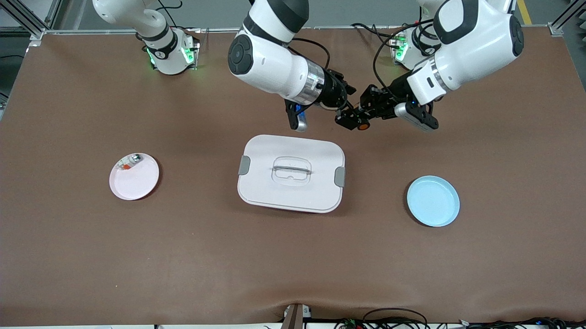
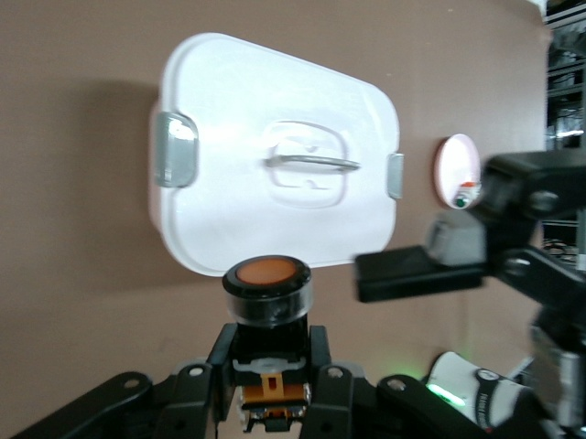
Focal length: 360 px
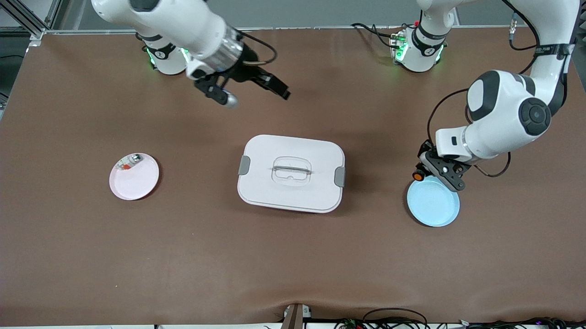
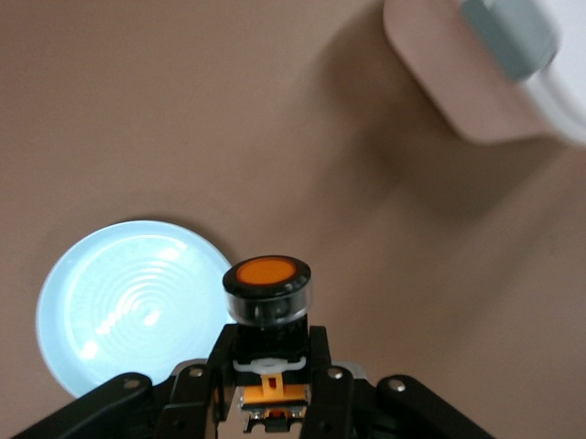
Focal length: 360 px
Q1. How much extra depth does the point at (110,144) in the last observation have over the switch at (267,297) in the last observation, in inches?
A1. 8.2 inches

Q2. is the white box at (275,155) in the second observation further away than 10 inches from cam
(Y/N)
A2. Y

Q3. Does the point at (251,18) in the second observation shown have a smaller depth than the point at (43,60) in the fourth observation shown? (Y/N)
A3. N

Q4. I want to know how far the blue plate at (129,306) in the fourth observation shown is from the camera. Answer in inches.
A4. 13.3 inches

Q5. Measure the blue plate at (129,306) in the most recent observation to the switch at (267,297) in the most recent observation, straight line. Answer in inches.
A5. 10.5 inches

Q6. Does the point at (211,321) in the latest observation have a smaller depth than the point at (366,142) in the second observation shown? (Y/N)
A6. Y

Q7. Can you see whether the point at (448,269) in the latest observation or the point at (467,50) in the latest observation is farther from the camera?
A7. the point at (448,269) in the latest observation

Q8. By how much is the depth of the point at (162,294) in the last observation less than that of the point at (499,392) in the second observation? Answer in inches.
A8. 16.9 inches

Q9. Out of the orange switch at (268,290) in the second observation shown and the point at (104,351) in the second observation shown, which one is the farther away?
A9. the point at (104,351) in the second observation shown

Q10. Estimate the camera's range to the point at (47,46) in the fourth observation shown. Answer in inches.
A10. 12.7 inches

